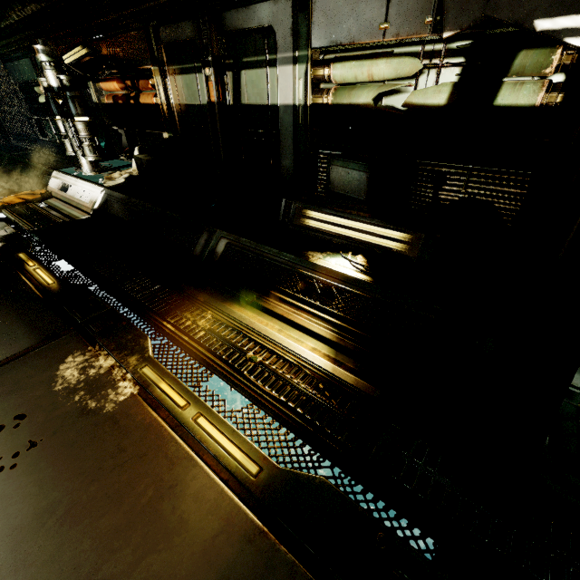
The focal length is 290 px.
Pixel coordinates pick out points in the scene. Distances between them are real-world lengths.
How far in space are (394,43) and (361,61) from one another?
0.42 metres

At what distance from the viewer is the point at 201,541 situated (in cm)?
157

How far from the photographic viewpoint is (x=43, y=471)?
1.87 m

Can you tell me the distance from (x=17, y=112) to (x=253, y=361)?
1642cm

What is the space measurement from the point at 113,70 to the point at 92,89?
5.02 ft

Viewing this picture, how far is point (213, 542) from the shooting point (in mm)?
1566

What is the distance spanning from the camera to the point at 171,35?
5379 mm

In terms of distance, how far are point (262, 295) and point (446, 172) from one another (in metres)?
2.86

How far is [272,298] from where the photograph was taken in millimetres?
3354

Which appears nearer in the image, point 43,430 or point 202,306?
point 43,430

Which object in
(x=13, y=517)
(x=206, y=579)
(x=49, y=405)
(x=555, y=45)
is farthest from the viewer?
(x=555, y=45)

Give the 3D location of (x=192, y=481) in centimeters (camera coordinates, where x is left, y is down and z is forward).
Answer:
(61, 120, 181)

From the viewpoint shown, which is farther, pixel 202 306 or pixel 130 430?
pixel 202 306

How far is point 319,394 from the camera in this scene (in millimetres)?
2303

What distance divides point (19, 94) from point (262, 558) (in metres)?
17.5

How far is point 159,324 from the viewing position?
3006 millimetres

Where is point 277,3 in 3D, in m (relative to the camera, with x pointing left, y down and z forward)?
(0.17, -3.93, 3.97)

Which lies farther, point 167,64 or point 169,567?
point 167,64

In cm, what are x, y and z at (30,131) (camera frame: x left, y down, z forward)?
(1114, -679, 1245)

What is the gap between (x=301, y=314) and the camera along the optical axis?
3.13 m

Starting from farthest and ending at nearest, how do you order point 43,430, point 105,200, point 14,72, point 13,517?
point 14,72
point 105,200
point 43,430
point 13,517

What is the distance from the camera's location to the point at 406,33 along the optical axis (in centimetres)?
326

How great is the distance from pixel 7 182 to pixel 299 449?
10625 mm
